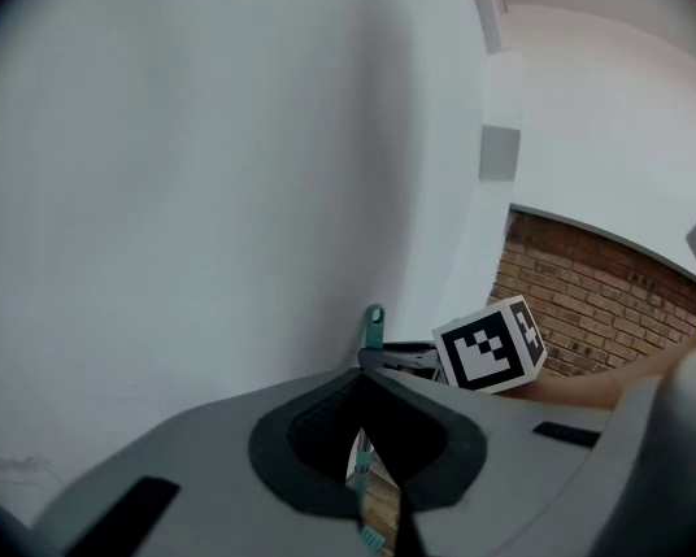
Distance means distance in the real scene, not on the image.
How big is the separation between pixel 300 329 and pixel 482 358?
14.8cm

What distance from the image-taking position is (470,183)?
1.869 feet

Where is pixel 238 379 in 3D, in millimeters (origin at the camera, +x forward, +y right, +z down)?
(131, -84, 78)

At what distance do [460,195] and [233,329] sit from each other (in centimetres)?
61.0

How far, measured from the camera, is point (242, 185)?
0.094m

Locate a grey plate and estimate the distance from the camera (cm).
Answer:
(499, 153), 54.1 cm

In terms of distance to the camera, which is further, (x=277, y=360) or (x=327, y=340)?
(x=327, y=340)

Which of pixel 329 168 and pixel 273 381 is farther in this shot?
pixel 273 381

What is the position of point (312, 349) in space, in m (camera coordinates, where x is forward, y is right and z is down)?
(0.191, -0.036, 0.072)

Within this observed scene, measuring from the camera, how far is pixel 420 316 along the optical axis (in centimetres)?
51.0

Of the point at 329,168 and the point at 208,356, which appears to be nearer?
the point at 208,356

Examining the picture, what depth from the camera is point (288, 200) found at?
4.74 inches

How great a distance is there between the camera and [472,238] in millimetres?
696

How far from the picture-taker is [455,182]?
0.409 m

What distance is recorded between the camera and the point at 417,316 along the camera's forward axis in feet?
1.604

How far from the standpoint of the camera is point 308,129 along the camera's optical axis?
110 millimetres

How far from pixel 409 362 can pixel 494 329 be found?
0.088 metres

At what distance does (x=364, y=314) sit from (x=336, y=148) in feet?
0.640

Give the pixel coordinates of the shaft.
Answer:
(359, 468)
